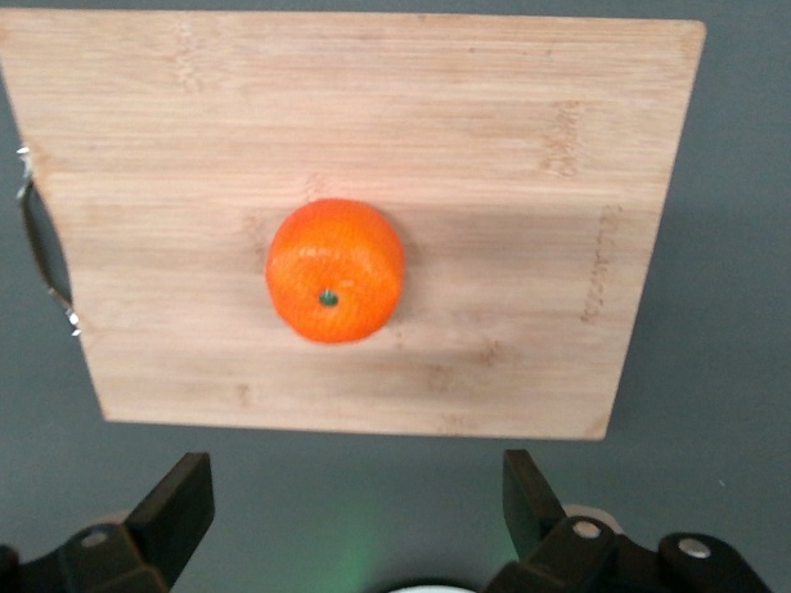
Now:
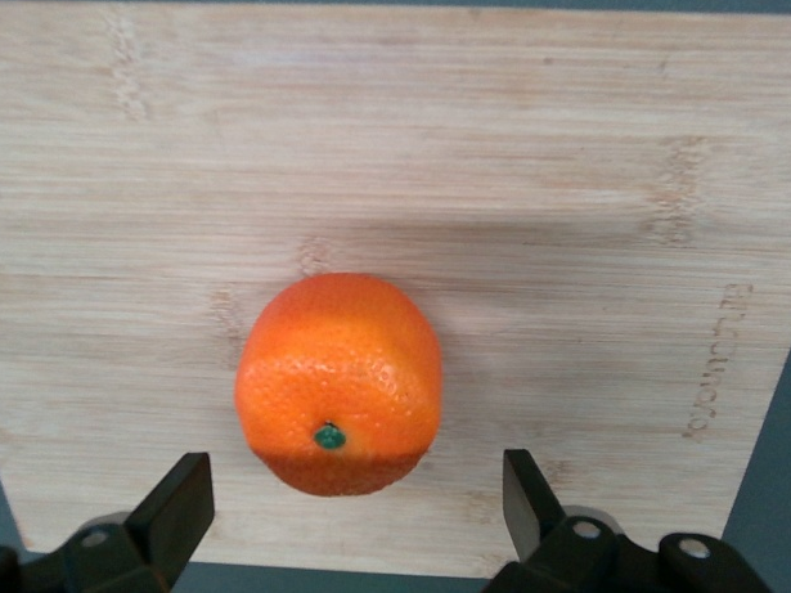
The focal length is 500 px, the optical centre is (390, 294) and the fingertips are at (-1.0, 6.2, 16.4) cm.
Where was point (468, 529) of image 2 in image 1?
[431, 396]
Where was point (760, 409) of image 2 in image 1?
[635, 299]
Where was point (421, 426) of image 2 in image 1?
[388, 290]
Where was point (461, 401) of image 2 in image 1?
[422, 295]
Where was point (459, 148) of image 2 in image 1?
[414, 110]
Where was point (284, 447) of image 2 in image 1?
[299, 305]
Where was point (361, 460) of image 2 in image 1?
[349, 313]
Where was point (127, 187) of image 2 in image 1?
[184, 140]
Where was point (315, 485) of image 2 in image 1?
[318, 332]
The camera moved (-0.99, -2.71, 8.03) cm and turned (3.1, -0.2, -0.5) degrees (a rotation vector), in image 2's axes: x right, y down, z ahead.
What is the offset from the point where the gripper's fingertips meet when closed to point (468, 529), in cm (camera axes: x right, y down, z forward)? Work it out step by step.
Match in image 1: (431, 396)
Lens distortion: small
Without the rotation = (431, 396) rotated by (-3.1, 0.2, 0.5) degrees = (432, 425)
Parallax in y = 425 - 529 = -104 px
Pixels from centre = 425 - 294 = 131 px
Depth = (focal length · move down - pixels from centre · move ahead) / parallax = (500 · (-2.71) - 131 · 8.03) / (-104) = (-1355 - 1051.93) / (-104) = -2406.93 / (-104) = 23.1 cm
Right of the camera = (x - centre x) · depth / focal length = (468 - 390) · 23.1 / 500 = 3.6 cm
Down from the camera = (y - centre y) · depth / focal length = (529 - 294) · 23.1 / 500 = 10.9 cm
From the fingertips = (right, down, depth) - fingertips = (3.6, 10.9, 23.1) - (-1.0, 6.2, 16.4) = (4.6, 4.7, 6.7) cm
Would closing now pinch that exact spot? no
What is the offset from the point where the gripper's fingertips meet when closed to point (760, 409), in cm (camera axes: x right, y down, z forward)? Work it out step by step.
Match in image 1: (635, 299)
Lens distortion: small
Without the rotation = (635, 299) rotated by (-3.1, 0.2, 0.5) degrees = (638, 328)
Parallax in x = 638 - 760 = -122 px
Pixels from centre = 638 - 390 = 248 px
Depth = (focal length · move right - pixels from centre · move ahead) / parallax = (500 · (-0.99) - 248 · 8.03) / (-122) = (-495 - 1991.44) / (-122) = -2486.44 / (-122) = 20.4 cm
Right of the camera ≈ 15.3 cm
Down from the camera ≈ 4.7 cm
From the fingertips = (right, down, depth) - fingertips = (15.3, 4.7, 20.4) - (-1.0, 6.2, 16.4) = (16.3, -1.5, 4.0) cm
Would closing now pinch that exact spot? no
